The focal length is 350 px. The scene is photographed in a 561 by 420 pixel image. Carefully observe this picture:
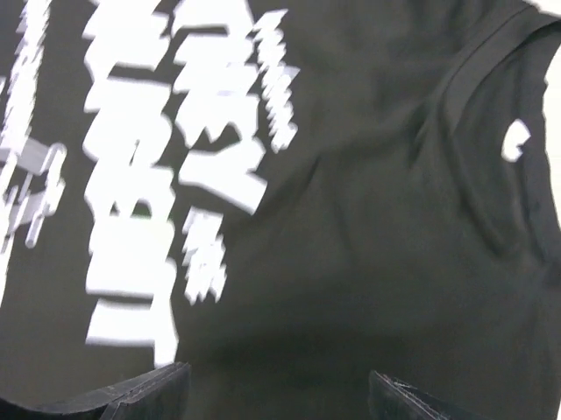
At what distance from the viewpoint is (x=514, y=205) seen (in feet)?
0.69

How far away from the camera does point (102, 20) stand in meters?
0.19

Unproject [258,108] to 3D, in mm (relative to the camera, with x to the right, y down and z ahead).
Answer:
(-12, -57, 197)

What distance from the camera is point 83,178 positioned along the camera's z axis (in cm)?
18.7

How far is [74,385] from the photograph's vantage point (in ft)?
0.60

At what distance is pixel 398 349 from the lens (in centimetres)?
20.0

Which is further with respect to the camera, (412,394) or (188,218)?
(188,218)

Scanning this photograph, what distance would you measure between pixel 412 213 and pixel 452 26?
0.394ft

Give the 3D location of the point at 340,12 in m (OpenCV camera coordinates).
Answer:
(0.037, -0.117, 0.204)

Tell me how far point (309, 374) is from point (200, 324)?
0.224 ft

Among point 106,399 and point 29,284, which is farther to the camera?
point 29,284

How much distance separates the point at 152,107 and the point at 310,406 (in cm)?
19.1

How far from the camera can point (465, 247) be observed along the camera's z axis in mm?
207

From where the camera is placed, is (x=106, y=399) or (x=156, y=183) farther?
(x=156, y=183)

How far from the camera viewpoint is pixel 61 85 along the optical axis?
0.19 m

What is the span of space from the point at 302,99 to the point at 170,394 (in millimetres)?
160

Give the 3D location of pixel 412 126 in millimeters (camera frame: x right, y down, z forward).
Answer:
(80, -49, 205)

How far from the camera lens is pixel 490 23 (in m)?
0.21

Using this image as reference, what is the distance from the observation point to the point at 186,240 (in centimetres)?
19.1

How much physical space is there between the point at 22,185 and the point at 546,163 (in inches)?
12.11

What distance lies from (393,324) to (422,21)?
0.606 ft
